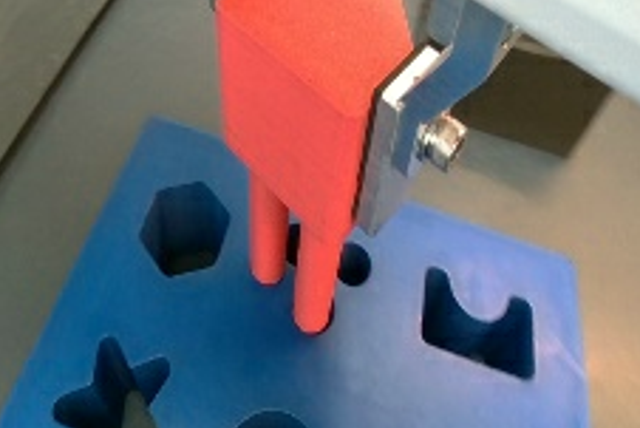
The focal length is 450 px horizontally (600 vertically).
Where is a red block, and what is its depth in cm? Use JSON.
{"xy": [304, 49], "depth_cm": 12.3}
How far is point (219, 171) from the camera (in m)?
0.233
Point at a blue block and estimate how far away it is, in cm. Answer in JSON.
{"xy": [443, 403], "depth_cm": 18.5}
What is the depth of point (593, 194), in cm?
30.8
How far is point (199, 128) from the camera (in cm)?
31.3
